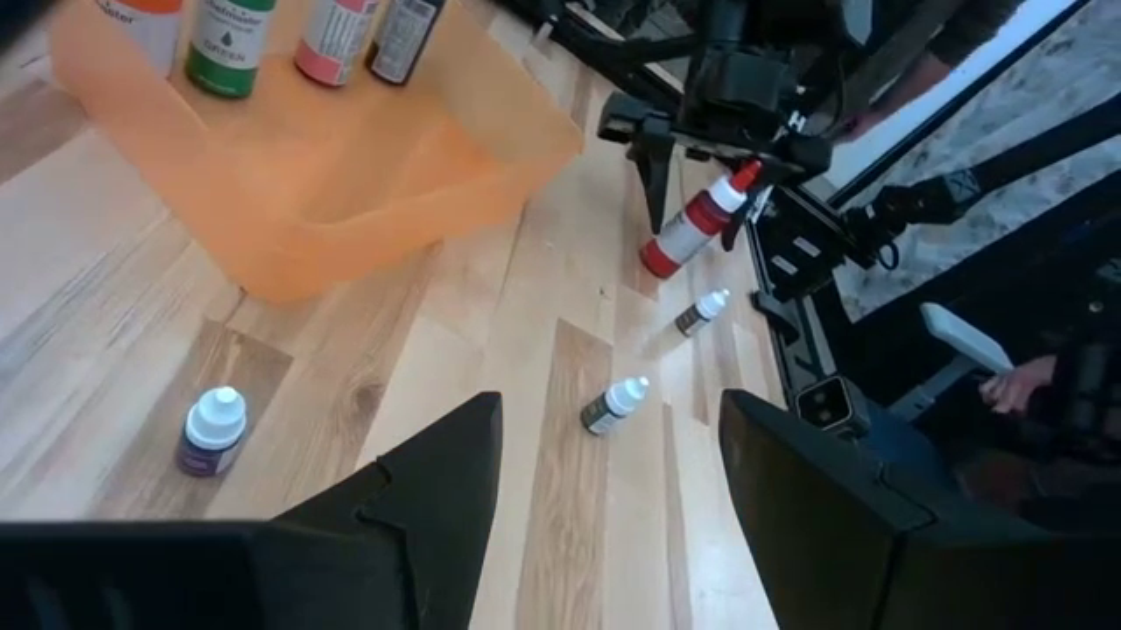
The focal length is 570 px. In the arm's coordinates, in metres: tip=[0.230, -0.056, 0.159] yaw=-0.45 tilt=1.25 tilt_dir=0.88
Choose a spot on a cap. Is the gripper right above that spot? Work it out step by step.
Cap: pixel (216, 419)
Where the gripper would land: below the picture
Error right in the picture ≈ -0.068 m
Error up in the picture ≈ 0.051 m
Picture right, in the arm's axes = (cos(yaw), sin(yaw)) = (cos(-0.45), sin(-0.45)) = (0.900, -0.435)
Picture up, in the arm's axes = (-sin(yaw), cos(yaw)) = (0.435, 0.900)
Move = error right * picture right + error up * picture up = -0.068 * (0.900, -0.435) + 0.051 * (0.435, 0.900) = (-0.039, 0.075) m
New position = tip + move = (0.230, -0.056) + (-0.039, 0.075) = (0.191, 0.019) m
Distance to move = sqrt((-0.039)^2 + 0.075^2) = 0.085 m
Lined up (within 0.02 m)? 0.085 >= 0.02, so no
